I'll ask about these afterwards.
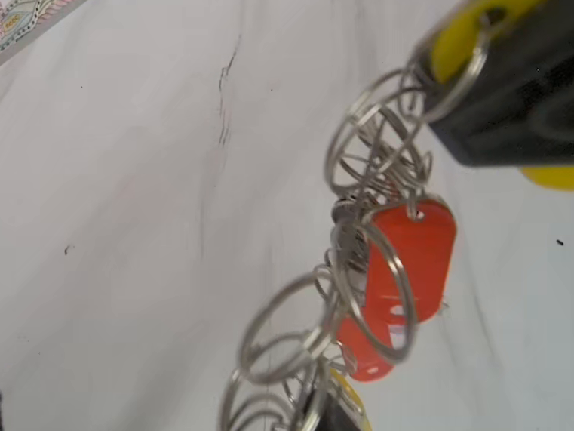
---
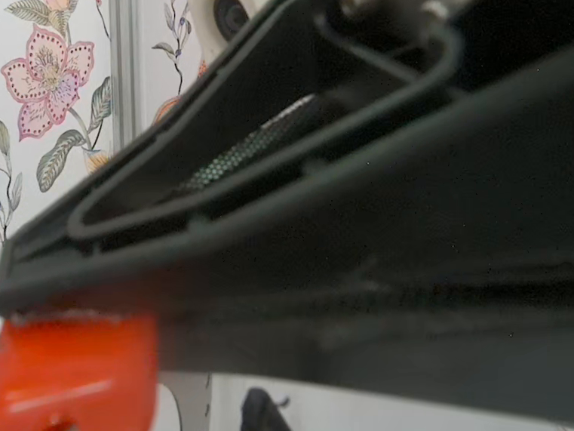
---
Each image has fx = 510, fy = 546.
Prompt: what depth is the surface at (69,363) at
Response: 5.9 centimetres.

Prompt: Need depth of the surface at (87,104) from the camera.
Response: 74.4 centimetres.

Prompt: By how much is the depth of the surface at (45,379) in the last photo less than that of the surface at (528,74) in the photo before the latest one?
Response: 2.1 centimetres.

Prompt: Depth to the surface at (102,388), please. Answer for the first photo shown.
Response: 32.3 centimetres.

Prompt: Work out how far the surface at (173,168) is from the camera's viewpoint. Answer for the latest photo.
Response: 8.1 centimetres.

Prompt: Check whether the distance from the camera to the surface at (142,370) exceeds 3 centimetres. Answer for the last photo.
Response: Yes.

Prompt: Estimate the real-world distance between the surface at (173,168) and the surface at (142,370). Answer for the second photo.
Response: 3.2 centimetres.

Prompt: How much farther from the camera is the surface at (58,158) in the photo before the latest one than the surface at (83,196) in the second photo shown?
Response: 34.1 centimetres.

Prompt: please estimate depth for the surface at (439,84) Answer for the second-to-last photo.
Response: 8.7 centimetres.

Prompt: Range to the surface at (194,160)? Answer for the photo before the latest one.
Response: 42.4 centimetres.

